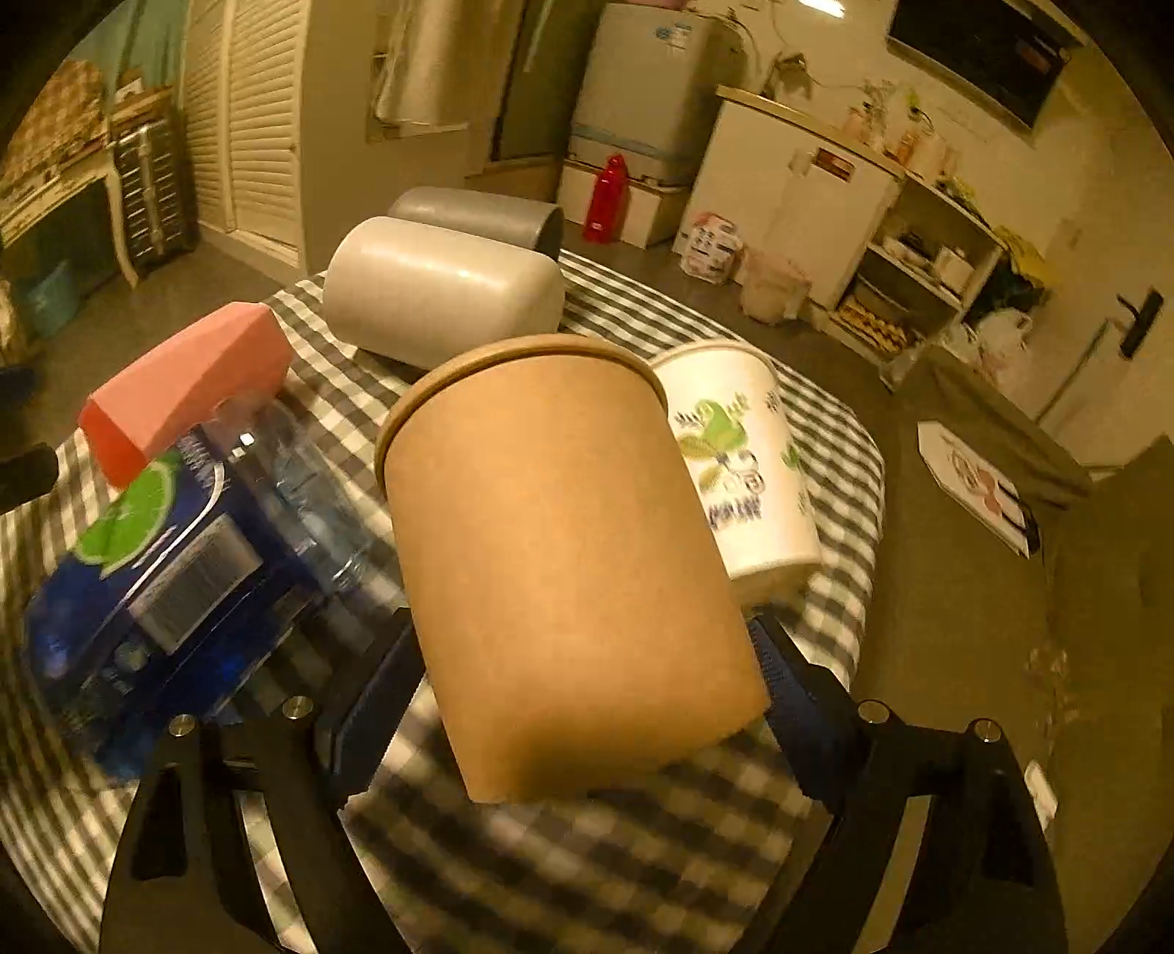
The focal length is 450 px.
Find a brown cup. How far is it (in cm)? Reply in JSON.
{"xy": [585, 641], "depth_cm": 7.2}
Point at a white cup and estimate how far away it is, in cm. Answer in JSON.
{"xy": [727, 415], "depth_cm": 13.9}
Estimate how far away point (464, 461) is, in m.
0.089
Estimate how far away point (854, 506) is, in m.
0.218
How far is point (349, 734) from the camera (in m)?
0.064
